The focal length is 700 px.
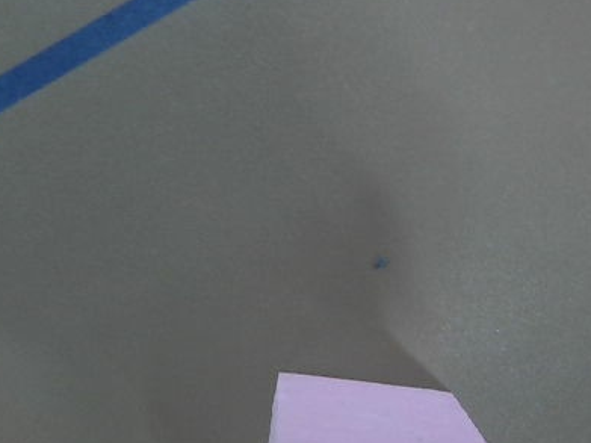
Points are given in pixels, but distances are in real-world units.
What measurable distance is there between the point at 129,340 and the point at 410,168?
0.109 meters

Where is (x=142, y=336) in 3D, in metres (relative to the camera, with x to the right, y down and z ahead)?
(-0.050, 0.038, 0.235)

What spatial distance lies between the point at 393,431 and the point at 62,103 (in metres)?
0.144

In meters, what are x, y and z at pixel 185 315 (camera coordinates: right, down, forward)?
(-0.037, 0.031, 0.234)

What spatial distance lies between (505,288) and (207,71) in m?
0.123

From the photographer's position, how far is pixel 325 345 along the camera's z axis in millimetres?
236

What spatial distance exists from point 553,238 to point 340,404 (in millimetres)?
91

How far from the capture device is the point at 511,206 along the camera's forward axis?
232 mm

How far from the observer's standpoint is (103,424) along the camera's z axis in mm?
237

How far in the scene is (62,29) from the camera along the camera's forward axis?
224 mm

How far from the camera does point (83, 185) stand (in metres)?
0.229

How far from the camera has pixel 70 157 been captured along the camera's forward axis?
0.749ft

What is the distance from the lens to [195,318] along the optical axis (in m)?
0.234

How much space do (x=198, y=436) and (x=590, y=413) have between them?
0.134 meters

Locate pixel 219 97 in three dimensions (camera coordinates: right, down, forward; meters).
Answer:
(-0.025, -0.040, 0.227)

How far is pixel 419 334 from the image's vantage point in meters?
0.236

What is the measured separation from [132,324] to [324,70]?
0.345 feet

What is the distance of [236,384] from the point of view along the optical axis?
0.237 m
